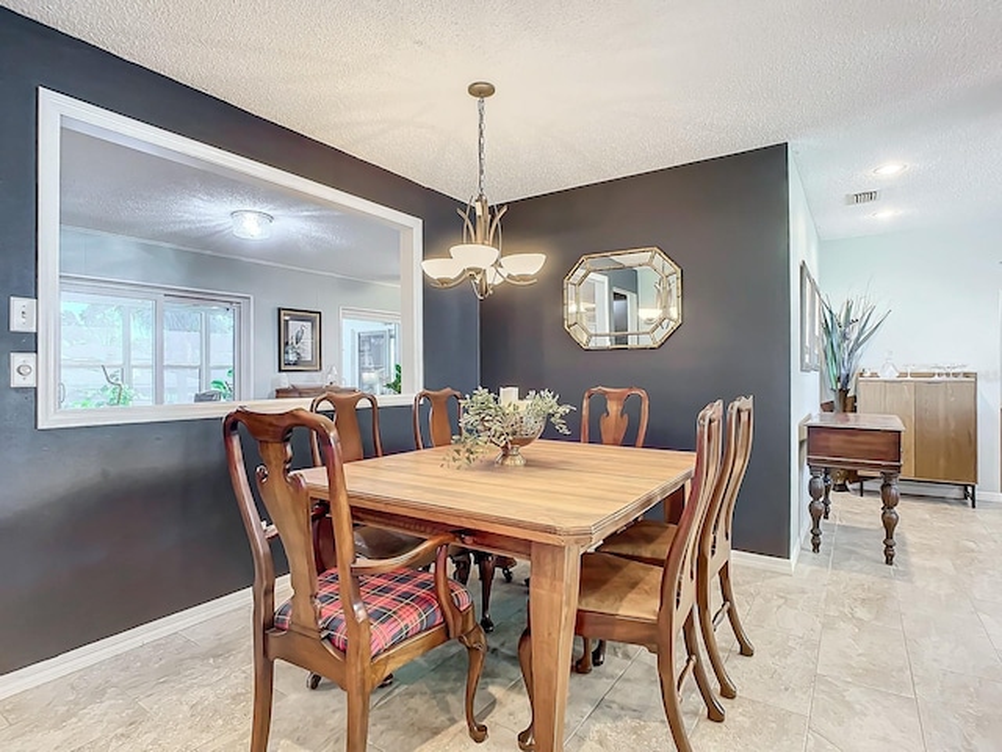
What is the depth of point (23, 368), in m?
2.04
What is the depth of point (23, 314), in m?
2.05
